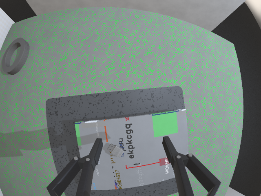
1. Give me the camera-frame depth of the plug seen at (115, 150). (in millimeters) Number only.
189
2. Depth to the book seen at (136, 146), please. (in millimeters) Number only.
201
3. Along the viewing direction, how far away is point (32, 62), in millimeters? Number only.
219
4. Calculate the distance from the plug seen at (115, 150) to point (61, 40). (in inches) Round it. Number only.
11
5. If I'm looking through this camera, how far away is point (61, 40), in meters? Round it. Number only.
0.23
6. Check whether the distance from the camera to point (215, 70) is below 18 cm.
No
